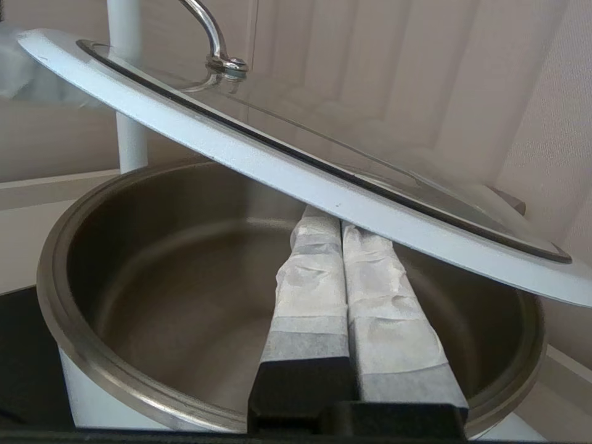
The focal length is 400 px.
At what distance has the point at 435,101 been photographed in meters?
0.434

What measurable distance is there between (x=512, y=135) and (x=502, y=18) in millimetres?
110

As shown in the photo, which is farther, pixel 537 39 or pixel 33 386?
pixel 537 39

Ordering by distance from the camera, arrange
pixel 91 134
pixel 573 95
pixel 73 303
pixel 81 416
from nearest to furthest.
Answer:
pixel 73 303
pixel 81 416
pixel 573 95
pixel 91 134

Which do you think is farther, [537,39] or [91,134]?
[91,134]

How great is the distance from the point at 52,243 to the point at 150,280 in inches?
4.87

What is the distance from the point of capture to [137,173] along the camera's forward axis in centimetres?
34.8

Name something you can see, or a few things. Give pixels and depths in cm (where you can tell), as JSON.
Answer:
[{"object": "lid", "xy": [342, 197]}, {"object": "pot", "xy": [156, 277], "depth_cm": 36.3}]

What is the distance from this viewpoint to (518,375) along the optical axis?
194 millimetres

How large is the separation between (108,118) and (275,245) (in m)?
0.320

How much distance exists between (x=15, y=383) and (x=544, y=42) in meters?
0.501

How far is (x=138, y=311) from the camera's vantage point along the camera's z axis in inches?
12.95

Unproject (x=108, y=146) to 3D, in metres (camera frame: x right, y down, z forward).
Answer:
(-0.267, -0.107, 0.570)

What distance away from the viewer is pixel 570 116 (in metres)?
0.339

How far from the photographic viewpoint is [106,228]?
31.1 cm

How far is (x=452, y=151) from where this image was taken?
0.426 metres

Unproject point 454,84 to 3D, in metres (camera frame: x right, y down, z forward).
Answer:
(0.168, -0.146, 0.414)

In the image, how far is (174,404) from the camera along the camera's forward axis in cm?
14.0
